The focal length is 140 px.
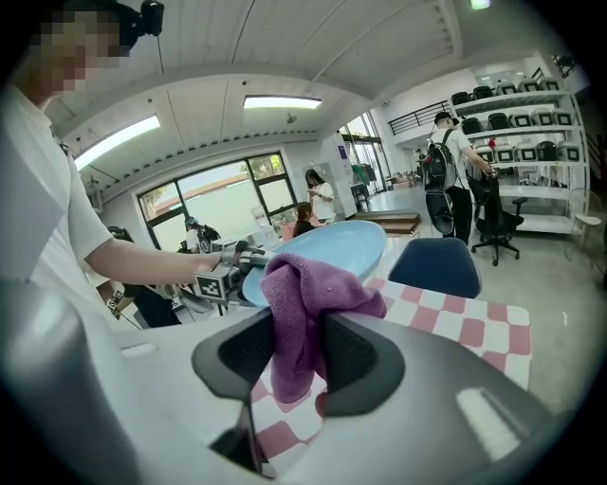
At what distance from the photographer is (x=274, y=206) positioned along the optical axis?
3.891 meters

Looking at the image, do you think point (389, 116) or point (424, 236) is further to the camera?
point (389, 116)

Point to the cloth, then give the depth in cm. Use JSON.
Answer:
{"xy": [305, 308], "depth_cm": 9.4}

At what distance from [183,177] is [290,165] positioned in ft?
9.042

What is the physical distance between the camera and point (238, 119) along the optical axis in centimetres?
223.6

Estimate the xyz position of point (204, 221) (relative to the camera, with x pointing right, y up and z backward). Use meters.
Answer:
(-2.238, 0.403, -3.060)

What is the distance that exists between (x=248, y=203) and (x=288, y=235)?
1.799m

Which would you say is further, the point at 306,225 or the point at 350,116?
the point at 350,116

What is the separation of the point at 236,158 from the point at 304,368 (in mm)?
4132

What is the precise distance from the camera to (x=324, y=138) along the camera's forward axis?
3.900 metres

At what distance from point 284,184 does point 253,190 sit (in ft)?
2.985

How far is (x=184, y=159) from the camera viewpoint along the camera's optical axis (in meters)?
2.421

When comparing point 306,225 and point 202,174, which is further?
point 202,174

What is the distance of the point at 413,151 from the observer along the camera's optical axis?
3.800 metres

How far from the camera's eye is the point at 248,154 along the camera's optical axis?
3304 mm

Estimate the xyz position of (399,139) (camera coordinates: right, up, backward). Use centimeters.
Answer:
(358.6, 349.2, -387.3)

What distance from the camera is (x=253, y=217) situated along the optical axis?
3.582 meters

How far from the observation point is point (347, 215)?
4.094 m
